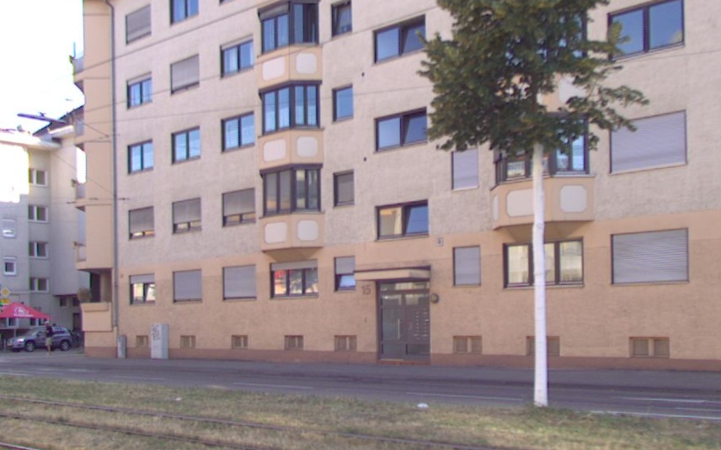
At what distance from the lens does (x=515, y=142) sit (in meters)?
13.1

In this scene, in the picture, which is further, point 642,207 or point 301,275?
point 301,275

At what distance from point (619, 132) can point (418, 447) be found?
5.04 meters

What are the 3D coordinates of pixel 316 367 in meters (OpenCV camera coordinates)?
(-1.51, 4.68, 28.14)

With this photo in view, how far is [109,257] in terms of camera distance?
122 ft

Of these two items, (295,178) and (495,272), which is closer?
(495,272)

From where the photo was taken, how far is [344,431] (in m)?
11.8

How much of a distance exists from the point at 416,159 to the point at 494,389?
8.16 m

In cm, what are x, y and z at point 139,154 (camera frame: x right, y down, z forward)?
(-944, -291, 3631)

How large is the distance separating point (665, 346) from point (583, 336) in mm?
2140

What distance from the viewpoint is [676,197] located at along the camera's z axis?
20396 millimetres

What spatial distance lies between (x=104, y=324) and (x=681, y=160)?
85.3ft

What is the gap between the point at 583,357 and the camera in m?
21.6

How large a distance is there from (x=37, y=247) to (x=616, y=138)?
59.4 meters

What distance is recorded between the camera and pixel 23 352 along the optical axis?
174 ft

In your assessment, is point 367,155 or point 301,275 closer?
point 367,155

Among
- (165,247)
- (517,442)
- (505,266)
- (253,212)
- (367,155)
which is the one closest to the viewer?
(517,442)

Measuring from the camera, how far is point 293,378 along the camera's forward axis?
26.0 meters

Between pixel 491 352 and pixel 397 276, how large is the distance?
4.09 m

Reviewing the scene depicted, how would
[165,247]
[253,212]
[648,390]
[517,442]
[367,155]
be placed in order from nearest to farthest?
1. [517,442]
2. [648,390]
3. [367,155]
4. [253,212]
5. [165,247]

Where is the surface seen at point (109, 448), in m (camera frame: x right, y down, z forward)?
(-3.18, 2.75, 10.39)

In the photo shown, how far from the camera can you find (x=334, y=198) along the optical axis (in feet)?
92.5

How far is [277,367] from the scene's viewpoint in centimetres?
2937
